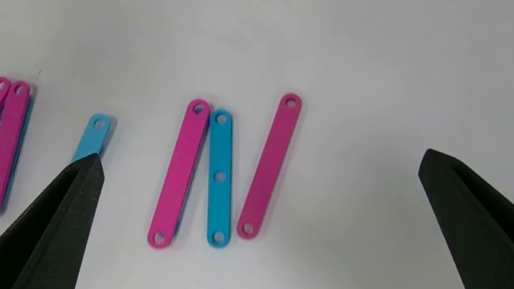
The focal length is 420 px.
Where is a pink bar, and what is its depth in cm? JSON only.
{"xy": [196, 118], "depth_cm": 35.0}
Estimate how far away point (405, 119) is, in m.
0.34
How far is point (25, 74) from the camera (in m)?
0.40
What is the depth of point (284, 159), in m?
0.34
